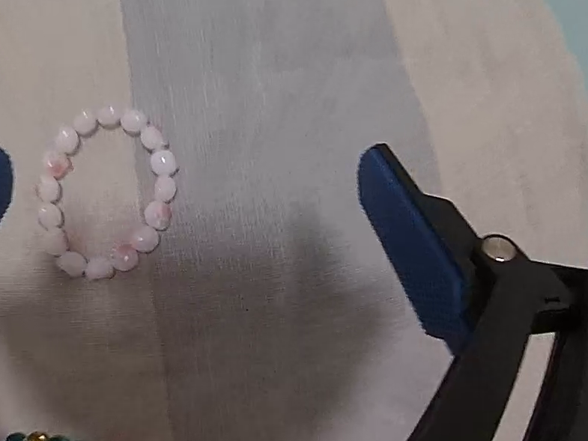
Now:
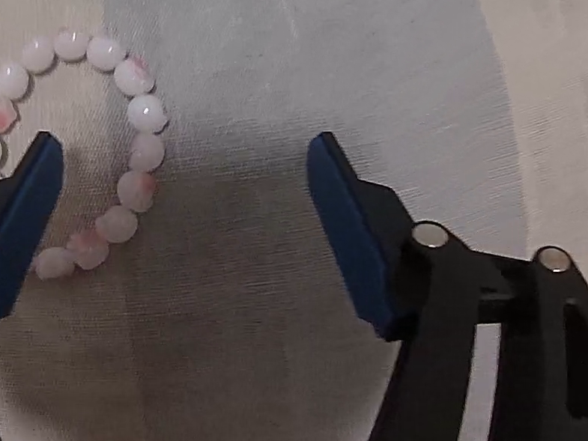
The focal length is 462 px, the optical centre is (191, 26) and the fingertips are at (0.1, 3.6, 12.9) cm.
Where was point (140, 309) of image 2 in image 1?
[163, 303]
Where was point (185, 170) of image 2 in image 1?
[191, 202]
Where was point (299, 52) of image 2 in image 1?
[271, 119]
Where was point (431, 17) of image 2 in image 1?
[370, 89]
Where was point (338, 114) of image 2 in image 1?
[299, 163]
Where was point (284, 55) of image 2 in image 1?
[260, 120]
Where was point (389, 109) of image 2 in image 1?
[340, 159]
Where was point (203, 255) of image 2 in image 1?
[204, 261]
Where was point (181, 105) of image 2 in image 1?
[187, 157]
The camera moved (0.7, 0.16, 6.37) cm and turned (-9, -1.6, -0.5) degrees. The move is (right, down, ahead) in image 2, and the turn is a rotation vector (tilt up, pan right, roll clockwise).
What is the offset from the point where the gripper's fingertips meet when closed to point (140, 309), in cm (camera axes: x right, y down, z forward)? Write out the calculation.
Same point in image 1: (163, 303)
Lens distortion: significant, but it mostly cancels in the depth
Corrected for the turn = (163, 303) rotated by (9, 1.6, 0.5) degrees = (176, 212)
Parallax in y = 212 - 309 = -97 px
Pixels from centre = 212 - 26 = 186 px
Depth = (focal length * move down - pixels from centre * move ahead) / parallax = (462 * 0.16 - 186 * 6.37) / (-97) = (73.92 - 1184.82) / (-97) = -1110.9 / (-97) = 11.5 cm
Right of the camera ~ -1.5 cm
Down from the camera ~ 8.2 cm
From the fingertips = (right, down, depth) - fingertips = (-1.5, 8.2, 11.5) - (0.1, 3.6, 12.9) = (-1.6, 4.6, -1.4) cm
Would the fingertips close on that exact spot? no
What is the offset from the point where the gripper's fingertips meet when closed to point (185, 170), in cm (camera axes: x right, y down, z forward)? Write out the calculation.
Same point in image 1: (191, 202)
Lens distortion: too large to triangulate
Estimated depth ~ 13.6 cm
Right of the camera ~ -0.2 cm
Down from the camera ~ 4.4 cm
From the fingertips = (right, down, depth) - fingertips = (-0.2, 4.4, 13.6) - (0.1, 3.6, 12.9) = (-0.3, 0.8, 0.7) cm
Would the fingertips close on that exact spot? yes
